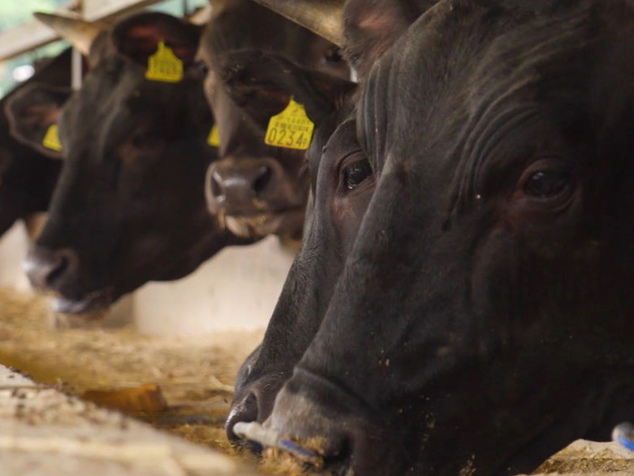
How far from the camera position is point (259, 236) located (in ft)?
15.2

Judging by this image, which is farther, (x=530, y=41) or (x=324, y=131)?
(x=324, y=131)

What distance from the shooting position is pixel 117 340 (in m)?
6.82

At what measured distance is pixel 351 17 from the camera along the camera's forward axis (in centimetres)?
322

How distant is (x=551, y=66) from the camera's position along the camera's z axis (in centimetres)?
239

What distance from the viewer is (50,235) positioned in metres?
5.63

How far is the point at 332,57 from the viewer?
167 inches

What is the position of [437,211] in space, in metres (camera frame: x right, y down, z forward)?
(0.23, -0.05, 2.31)

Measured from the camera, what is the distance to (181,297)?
7017 mm

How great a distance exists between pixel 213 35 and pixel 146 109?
79cm

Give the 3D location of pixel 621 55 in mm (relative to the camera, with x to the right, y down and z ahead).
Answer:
(621, -373, 2430)

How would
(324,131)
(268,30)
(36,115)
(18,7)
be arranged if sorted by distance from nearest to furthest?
(324,131)
(268,30)
(36,115)
(18,7)

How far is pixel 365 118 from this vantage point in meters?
2.65

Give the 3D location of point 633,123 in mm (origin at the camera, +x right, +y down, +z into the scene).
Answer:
(638, -231, 2399)

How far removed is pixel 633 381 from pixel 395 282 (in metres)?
0.58

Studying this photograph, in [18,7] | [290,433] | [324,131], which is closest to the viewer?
[290,433]

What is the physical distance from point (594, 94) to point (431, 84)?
1.09ft

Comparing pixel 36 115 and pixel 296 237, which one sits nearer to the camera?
pixel 296 237

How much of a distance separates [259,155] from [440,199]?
212cm

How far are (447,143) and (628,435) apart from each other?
0.71 metres

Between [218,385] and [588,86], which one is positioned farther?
[218,385]

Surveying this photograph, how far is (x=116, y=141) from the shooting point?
218 inches

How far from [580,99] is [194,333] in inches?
184
